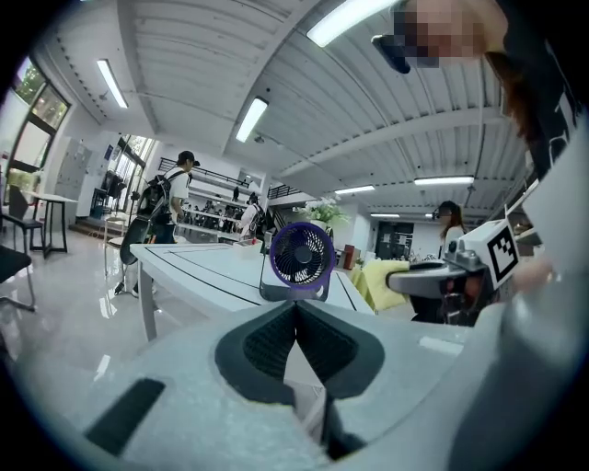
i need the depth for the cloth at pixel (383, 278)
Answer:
166 millimetres.
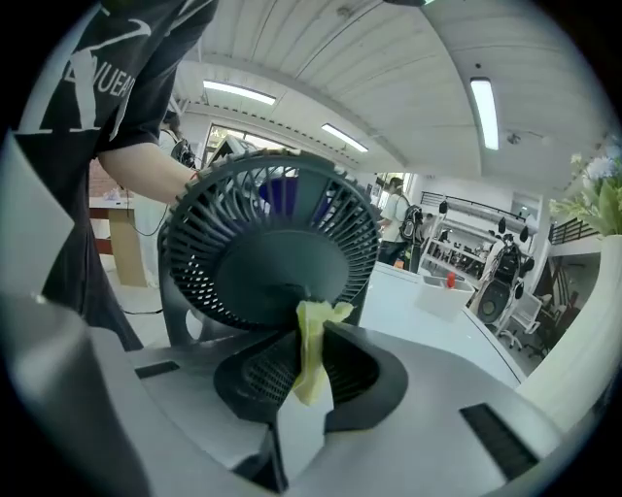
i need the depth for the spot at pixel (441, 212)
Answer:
2266 millimetres.
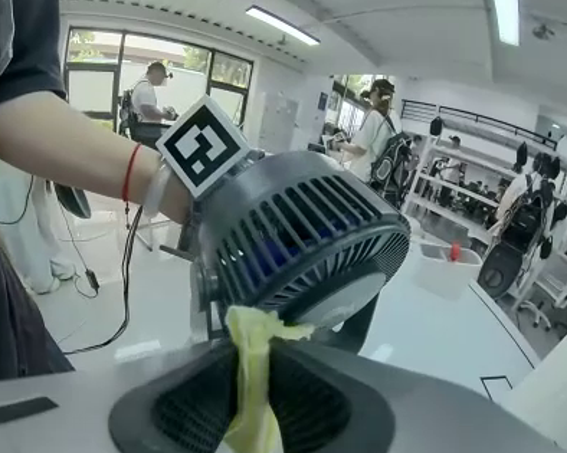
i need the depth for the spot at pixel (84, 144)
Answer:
142 millimetres.
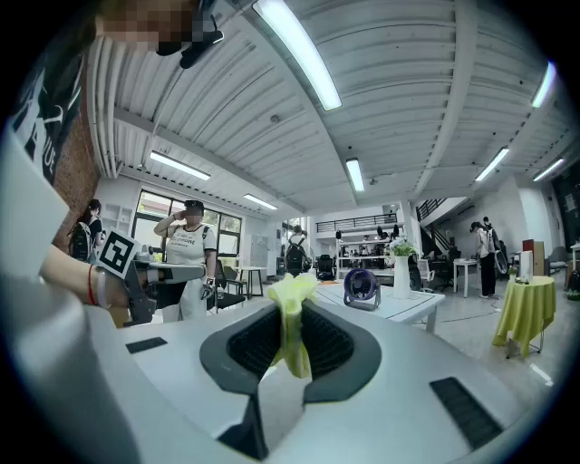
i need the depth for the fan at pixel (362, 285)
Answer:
567 millimetres.
